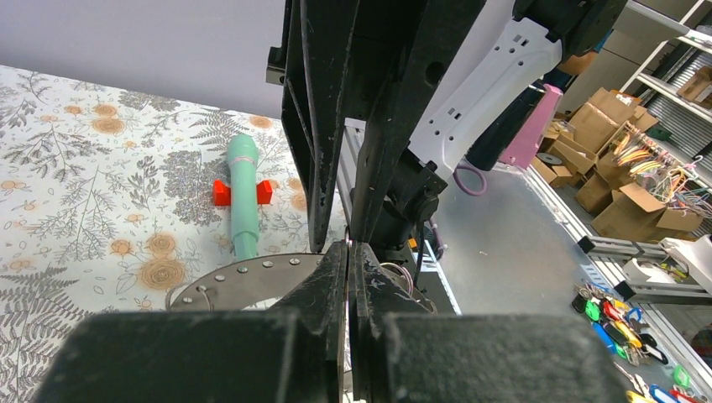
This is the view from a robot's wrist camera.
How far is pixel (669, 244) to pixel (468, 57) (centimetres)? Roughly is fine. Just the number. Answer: 64
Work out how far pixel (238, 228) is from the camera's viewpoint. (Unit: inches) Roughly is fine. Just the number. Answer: 17
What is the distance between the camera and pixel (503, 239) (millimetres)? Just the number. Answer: 660
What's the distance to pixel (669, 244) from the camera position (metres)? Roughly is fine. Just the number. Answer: 0.82
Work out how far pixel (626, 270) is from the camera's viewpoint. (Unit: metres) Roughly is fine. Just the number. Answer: 0.73
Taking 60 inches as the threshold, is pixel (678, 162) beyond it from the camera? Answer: Yes
